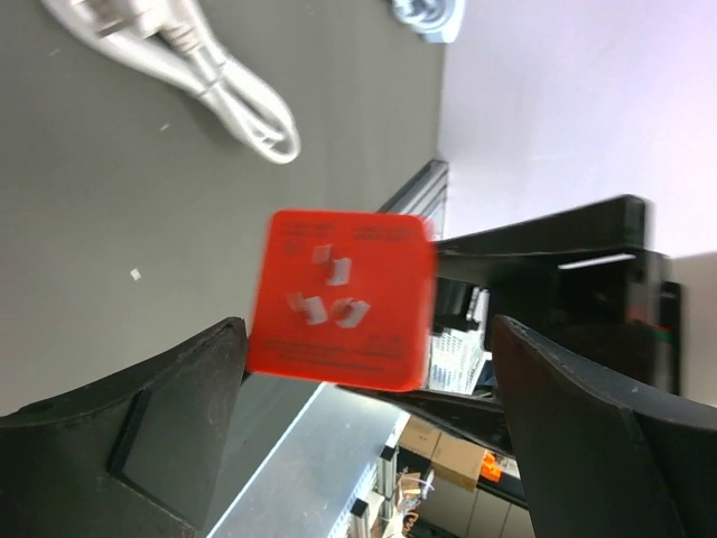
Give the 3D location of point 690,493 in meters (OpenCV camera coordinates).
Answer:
(0.044, 0.030, 0.058)

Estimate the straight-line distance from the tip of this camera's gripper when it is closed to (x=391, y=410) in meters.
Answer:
0.79

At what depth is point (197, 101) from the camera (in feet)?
0.89

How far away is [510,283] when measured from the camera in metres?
0.22

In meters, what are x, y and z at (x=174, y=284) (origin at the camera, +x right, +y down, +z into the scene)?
(-0.129, 0.010, 0.295)

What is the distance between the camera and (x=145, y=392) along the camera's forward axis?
83mm

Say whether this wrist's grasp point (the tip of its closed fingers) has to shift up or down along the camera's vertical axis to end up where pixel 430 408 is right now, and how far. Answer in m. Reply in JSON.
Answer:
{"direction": "down", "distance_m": 0.039}

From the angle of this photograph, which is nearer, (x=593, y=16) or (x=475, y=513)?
(x=593, y=16)

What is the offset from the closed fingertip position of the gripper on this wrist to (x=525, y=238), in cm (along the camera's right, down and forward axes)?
(6.7, -3.2, 3.6)

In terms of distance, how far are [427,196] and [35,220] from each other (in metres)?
0.60

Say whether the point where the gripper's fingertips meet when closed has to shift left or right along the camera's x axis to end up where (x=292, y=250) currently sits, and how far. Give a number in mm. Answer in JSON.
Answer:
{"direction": "left", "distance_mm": 24}

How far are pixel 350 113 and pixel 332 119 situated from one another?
0.04 metres

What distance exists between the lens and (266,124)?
29.3 centimetres

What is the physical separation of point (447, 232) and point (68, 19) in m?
0.77

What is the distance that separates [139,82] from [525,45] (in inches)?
22.79

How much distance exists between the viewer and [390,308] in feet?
0.46

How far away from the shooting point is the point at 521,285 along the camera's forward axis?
21.9 centimetres

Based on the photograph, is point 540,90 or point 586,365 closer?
point 586,365

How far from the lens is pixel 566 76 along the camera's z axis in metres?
0.63

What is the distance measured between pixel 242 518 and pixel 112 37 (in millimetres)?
447

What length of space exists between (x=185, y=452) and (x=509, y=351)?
0.09m

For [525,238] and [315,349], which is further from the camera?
[525,238]

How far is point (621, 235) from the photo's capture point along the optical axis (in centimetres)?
15.9

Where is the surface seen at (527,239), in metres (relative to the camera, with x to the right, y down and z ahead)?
(0.069, -0.013, 0.184)

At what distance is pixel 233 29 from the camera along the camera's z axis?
0.28m

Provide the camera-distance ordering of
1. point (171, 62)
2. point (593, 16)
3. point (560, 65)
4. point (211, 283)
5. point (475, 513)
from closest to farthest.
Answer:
point (171, 62) → point (211, 283) → point (593, 16) → point (560, 65) → point (475, 513)

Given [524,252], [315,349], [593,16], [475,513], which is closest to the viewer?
[315,349]
